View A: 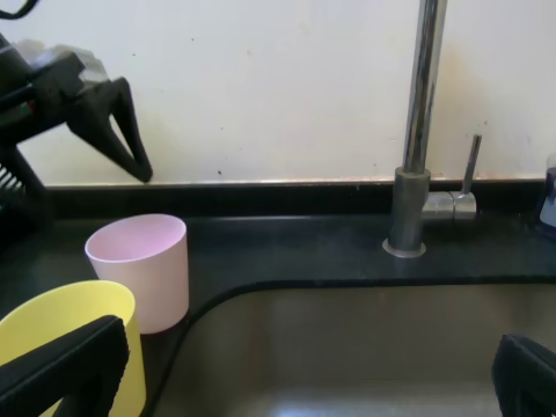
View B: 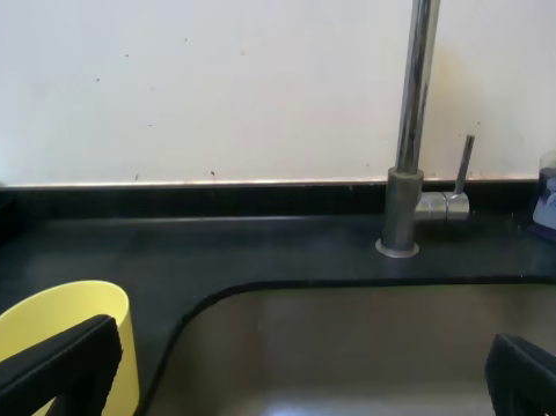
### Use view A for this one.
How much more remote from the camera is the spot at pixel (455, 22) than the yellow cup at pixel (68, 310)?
16 centimetres

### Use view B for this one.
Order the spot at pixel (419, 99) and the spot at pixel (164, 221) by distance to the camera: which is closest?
the spot at pixel (419, 99)

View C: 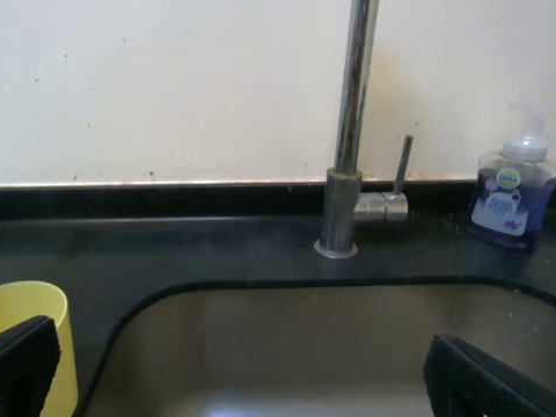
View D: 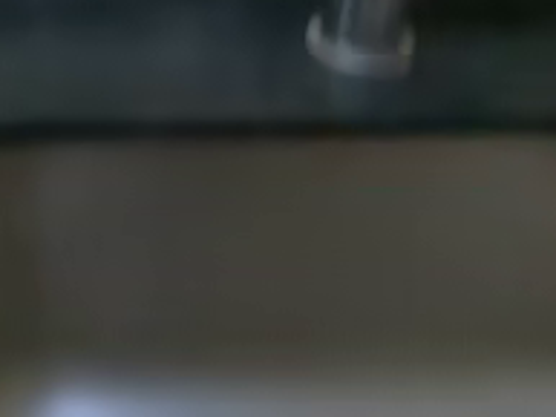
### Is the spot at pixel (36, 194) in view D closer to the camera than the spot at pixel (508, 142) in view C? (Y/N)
Y

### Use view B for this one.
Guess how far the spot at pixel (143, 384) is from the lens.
29 centimetres

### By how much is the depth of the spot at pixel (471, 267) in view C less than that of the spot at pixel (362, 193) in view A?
7 centimetres

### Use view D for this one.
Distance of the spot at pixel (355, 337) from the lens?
47 centimetres

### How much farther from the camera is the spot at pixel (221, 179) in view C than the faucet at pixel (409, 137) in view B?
13 centimetres

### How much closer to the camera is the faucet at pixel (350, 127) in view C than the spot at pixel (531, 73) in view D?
6 centimetres

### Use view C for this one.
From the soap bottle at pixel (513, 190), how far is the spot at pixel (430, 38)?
20 centimetres

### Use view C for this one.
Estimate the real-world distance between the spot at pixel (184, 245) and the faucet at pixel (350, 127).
23 centimetres

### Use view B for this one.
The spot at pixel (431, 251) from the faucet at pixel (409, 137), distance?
14 centimetres

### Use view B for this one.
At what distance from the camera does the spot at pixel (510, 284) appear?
38 centimetres

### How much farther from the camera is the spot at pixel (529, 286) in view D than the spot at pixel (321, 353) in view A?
6 centimetres

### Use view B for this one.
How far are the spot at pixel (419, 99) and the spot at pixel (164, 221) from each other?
36 centimetres

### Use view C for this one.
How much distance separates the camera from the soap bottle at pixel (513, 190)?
47 centimetres

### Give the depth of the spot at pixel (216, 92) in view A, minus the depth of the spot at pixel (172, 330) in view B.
14 centimetres

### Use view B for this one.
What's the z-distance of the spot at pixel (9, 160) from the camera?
53 centimetres

